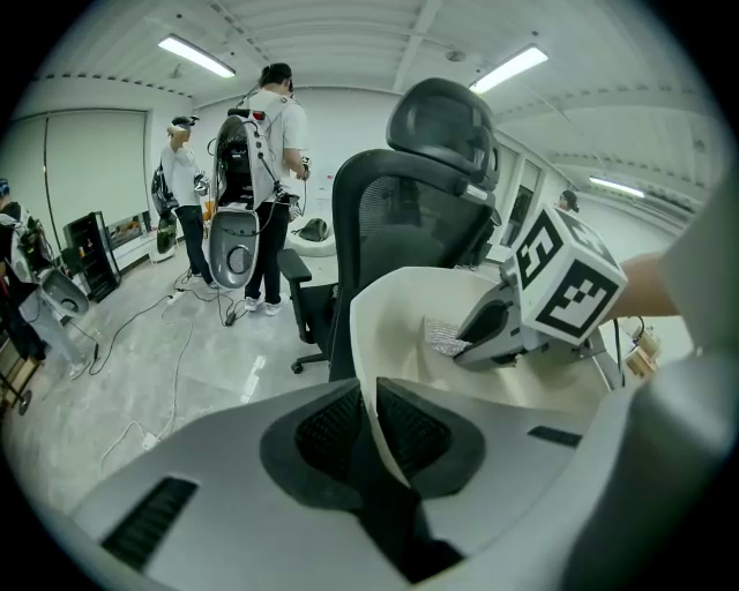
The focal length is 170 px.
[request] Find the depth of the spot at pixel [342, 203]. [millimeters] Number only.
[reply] 242
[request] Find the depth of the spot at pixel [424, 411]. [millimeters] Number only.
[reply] 66
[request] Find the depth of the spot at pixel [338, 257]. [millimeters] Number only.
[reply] 329
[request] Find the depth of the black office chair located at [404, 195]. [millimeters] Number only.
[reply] 274
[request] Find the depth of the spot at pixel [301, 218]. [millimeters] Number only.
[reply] 2595
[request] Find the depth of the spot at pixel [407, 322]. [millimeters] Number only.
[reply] 220
